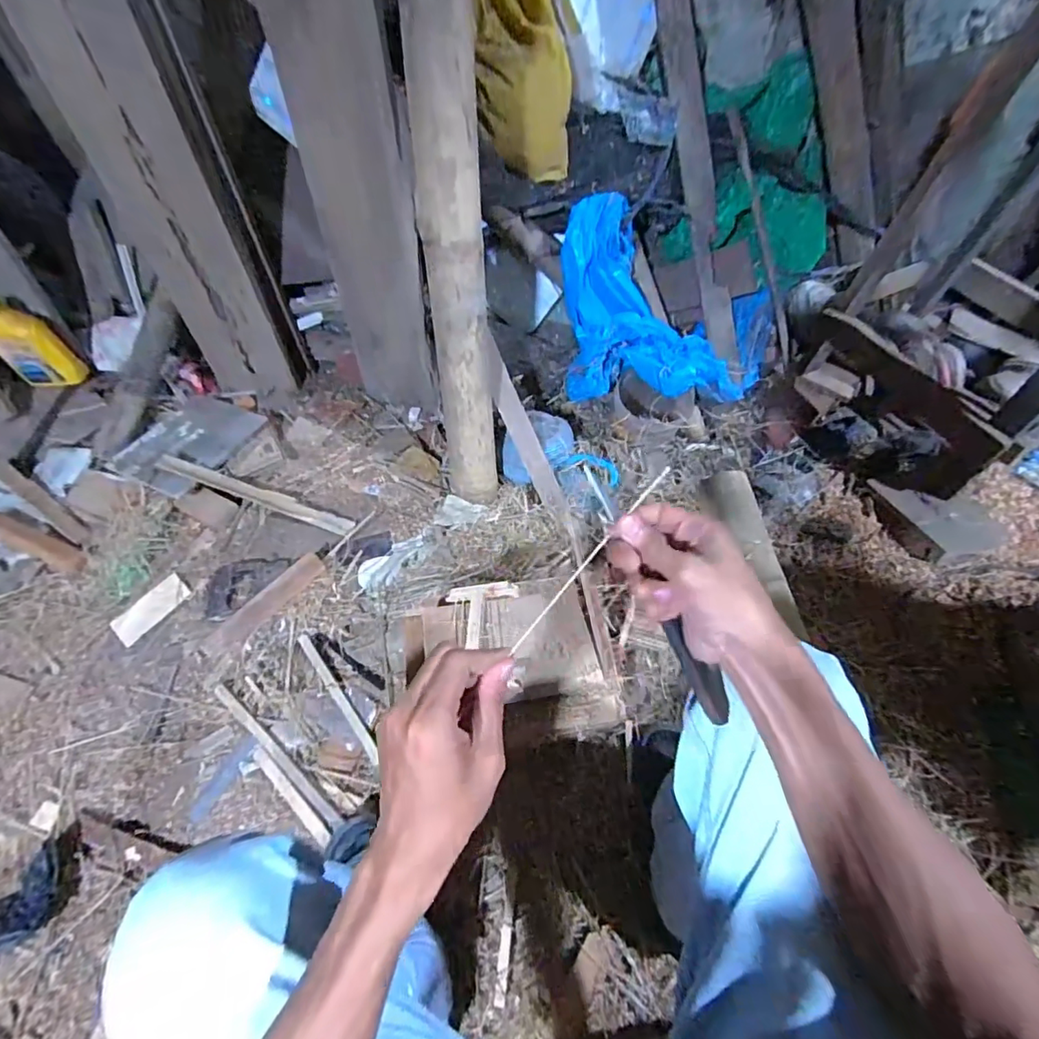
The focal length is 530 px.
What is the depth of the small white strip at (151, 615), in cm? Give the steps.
Edge pixels: (117, 638), (184, 582)
Physical size: about 15.0 cm
Apparent size = sqrt((184 - 117)^2 + (638 - 582)^2) = 87 px
Distance = focal length * physical size / apparent size = 530 * 15.0 / 87 = 91.4 cm
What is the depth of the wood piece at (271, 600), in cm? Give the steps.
Edge pixels: (207, 657), (320, 557)
Physical size: about 24.8 cm
Apparent size = sqrt((320 - 207)^2 + (657 - 557)^2) = 151 px
Distance = focal length * physical size / apparent size = 530 * 24.8 / 151 = 87.0 cm
